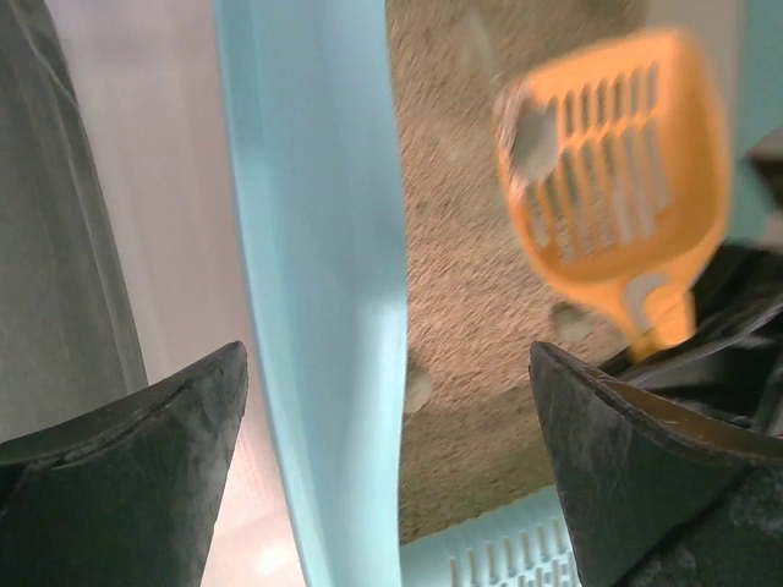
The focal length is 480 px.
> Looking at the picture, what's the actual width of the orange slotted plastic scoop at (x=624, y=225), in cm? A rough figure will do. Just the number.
10
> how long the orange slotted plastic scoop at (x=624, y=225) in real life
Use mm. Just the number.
144
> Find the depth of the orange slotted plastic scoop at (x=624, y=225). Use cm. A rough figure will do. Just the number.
24
